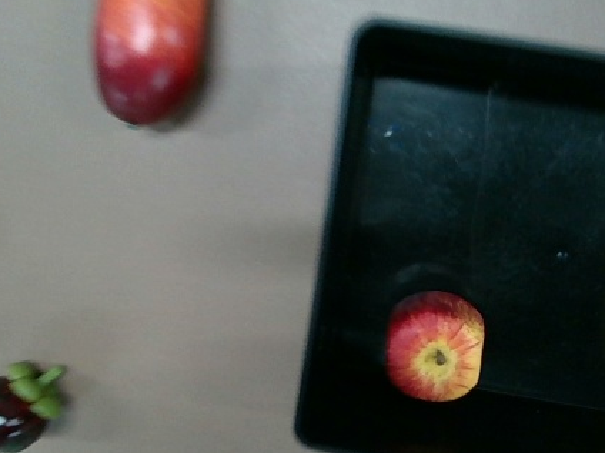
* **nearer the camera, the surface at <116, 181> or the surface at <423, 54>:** The surface at <423, 54>.
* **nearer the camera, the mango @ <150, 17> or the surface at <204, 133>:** The mango @ <150, 17>.
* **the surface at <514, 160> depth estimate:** 0.368 m.
